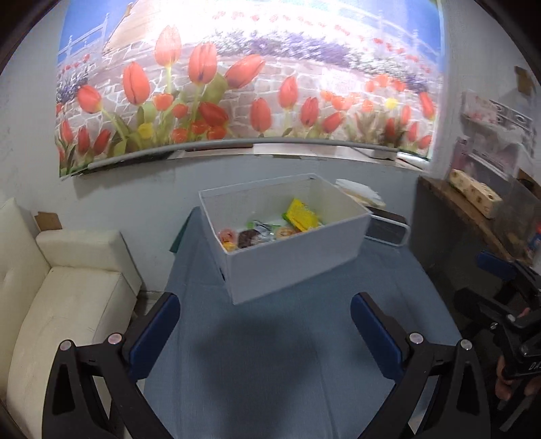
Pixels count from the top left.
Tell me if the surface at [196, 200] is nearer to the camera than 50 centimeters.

no

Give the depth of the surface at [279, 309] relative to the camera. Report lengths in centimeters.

33.0 centimeters.

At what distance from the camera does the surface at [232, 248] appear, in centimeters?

That's 40.9 centimeters.

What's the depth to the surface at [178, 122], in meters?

Depth: 0.476 meters.

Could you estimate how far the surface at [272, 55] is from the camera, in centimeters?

The surface at [272, 55] sits about 39.8 centimeters away.

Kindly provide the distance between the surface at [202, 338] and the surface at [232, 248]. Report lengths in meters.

roughly 0.187 meters

